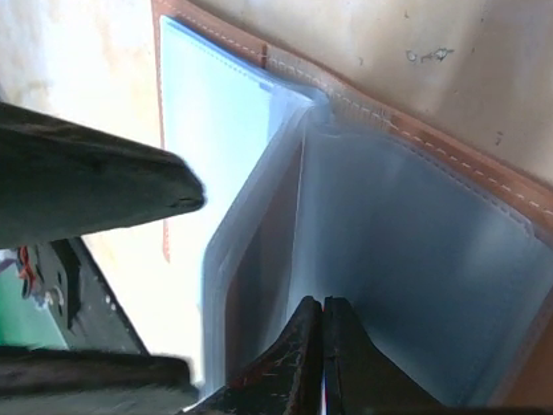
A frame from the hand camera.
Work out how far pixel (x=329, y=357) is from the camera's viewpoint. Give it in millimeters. 101 millimeters
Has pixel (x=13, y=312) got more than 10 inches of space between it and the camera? yes
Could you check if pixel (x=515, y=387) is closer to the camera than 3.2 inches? no
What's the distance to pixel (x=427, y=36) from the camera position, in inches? 4.2 inches
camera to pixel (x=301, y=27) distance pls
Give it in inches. 5.4 inches
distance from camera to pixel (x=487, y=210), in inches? 4.1 inches
